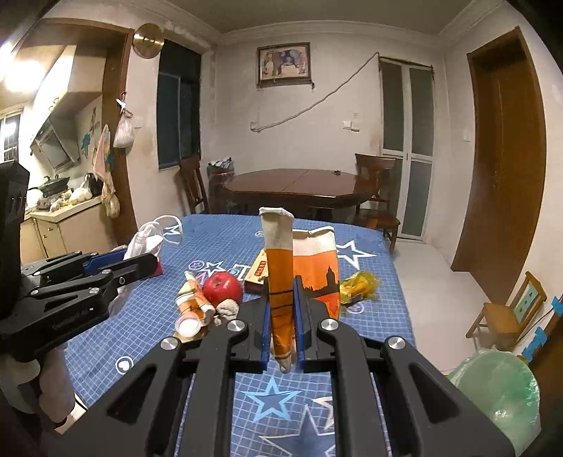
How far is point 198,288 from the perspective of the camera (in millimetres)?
306

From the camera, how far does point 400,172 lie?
1987 millimetres

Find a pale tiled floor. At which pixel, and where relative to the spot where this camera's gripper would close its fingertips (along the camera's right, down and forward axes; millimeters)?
[440, 266], offset (1461, 286, 1495)

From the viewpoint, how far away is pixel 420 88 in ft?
5.060

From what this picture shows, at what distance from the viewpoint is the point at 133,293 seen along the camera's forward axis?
0.378 meters

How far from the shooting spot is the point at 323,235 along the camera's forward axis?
149 mm

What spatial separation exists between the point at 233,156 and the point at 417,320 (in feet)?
7.820

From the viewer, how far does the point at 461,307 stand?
1.100 meters

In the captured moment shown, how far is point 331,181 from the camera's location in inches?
59.24

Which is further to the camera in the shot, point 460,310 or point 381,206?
point 381,206

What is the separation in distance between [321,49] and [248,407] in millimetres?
2589

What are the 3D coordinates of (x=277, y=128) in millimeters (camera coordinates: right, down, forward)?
(-67, -1101, 2098)

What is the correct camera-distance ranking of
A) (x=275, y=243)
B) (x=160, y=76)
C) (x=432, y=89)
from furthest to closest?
1. (x=432, y=89)
2. (x=160, y=76)
3. (x=275, y=243)

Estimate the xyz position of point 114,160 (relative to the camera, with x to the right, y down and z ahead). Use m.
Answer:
(-1.211, -0.514, 1.132)

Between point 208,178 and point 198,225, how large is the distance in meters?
1.783

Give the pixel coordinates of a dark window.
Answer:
[178,105]

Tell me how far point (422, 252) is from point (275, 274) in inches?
90.51

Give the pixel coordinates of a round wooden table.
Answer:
(298,184)

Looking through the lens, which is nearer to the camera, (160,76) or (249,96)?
(160,76)

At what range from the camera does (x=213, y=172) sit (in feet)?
7.249
